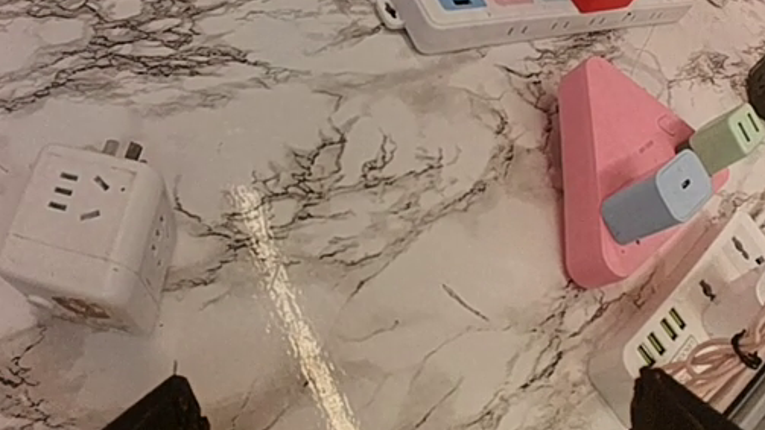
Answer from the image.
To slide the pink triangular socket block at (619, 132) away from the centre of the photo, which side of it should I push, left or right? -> left
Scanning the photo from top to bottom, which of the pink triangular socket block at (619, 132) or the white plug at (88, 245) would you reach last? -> the white plug
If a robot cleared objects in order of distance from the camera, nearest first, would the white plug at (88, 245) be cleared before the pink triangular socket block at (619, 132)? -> yes
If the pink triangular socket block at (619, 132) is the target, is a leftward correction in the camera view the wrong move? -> yes
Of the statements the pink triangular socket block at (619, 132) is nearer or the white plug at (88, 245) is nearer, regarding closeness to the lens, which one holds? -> the white plug is nearer
